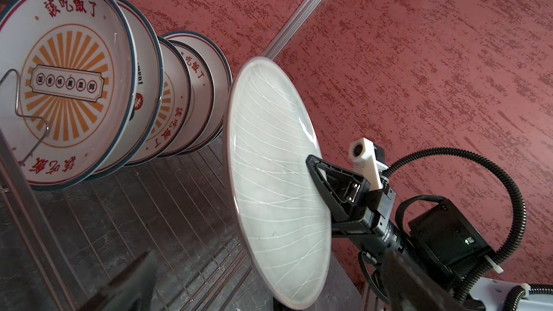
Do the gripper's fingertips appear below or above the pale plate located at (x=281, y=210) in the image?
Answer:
below
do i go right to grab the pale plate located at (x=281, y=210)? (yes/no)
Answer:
yes
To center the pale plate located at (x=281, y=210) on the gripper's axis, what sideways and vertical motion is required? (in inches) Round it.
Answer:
right 1 inch, then down 3 inches
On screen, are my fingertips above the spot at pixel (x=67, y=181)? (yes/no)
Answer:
no
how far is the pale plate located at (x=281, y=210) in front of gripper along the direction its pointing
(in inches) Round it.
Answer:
around 4 inches
